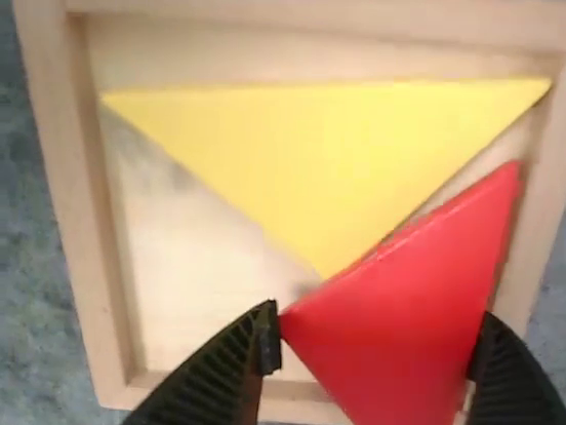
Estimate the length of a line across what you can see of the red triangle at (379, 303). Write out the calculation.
Physical size ~ 3.9 cm
Edge pixels: (322, 287), (477, 330)
Size in the image = sqrt((477 - 322)**2 + (330 - 287)**2) = 161 px
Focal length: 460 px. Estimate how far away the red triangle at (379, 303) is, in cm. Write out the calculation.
Depth = focal length * physical size / size in the image = 460 * 3.9 / 161 = 11.1 cm
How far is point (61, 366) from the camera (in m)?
0.15
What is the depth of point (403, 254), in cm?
11.0
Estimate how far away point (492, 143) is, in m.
0.12
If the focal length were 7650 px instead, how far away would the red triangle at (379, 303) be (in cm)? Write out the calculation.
Depth = focal length * physical size / size in the image = 7650 * 3.9 / 161 = 185.3 cm
